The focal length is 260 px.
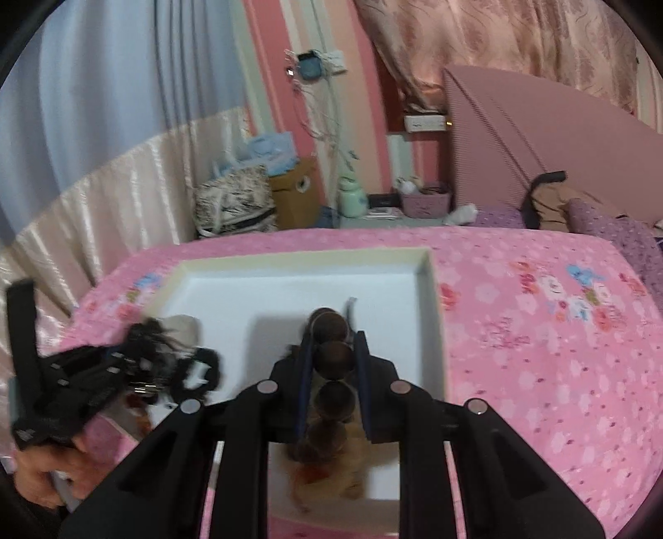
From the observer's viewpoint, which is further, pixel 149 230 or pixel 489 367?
pixel 149 230

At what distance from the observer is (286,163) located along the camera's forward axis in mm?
855

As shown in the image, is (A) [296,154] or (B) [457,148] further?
(A) [296,154]

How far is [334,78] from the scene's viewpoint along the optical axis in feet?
2.395

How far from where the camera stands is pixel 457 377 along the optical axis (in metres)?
0.165

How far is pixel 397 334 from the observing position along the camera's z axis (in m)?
0.209

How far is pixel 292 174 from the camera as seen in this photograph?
0.812 metres

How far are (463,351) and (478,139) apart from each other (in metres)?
0.785

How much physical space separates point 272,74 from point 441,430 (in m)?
1.091

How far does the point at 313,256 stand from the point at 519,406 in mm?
240

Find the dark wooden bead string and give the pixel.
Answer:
(334, 353)

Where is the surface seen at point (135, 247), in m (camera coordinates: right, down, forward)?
(-0.516, -0.065, 0.526)

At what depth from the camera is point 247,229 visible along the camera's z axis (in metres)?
0.709

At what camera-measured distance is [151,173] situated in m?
0.476

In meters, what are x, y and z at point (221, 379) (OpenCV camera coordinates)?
(-0.101, 0.098, 0.204)

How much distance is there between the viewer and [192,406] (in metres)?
0.064

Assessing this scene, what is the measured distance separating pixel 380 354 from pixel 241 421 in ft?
0.508
